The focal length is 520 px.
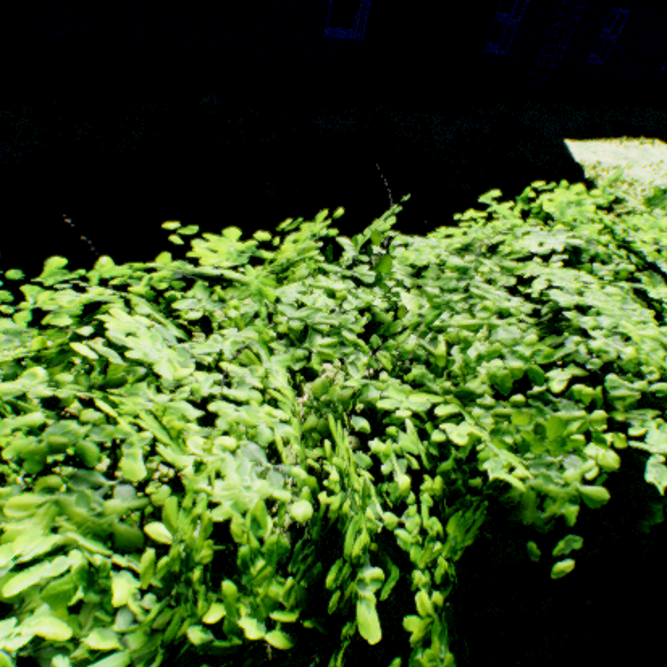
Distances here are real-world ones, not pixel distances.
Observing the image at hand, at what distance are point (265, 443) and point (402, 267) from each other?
1744 mm

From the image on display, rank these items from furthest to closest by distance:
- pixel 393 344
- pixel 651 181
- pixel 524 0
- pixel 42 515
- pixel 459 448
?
pixel 524 0 → pixel 651 181 → pixel 393 344 → pixel 459 448 → pixel 42 515

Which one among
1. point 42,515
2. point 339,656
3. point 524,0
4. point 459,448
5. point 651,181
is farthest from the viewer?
point 524,0

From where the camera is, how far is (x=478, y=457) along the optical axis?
2.00 metres

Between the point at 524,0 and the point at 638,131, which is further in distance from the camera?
the point at 638,131

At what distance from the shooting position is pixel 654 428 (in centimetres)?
205

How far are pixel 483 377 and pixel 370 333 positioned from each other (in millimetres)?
664

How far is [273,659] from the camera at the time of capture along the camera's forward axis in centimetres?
174

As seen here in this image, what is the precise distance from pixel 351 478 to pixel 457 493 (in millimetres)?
724

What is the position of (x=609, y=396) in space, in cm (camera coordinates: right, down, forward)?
(118, 27, 216)

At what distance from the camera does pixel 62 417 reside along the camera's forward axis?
262 cm

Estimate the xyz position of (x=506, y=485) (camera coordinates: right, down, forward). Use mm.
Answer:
(686, 597, 2021)

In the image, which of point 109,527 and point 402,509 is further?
point 402,509

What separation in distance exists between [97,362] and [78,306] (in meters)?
0.43

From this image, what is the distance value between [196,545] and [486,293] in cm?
227

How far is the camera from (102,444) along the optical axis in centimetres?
272

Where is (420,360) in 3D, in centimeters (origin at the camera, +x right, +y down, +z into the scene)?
(38, 12, 221)

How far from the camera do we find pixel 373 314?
2805 mm

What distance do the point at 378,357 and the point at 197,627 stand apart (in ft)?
4.37

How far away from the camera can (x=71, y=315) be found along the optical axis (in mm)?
2228

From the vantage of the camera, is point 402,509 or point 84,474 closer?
point 84,474

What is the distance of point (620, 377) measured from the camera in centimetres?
230

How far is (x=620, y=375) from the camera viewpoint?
233 centimetres
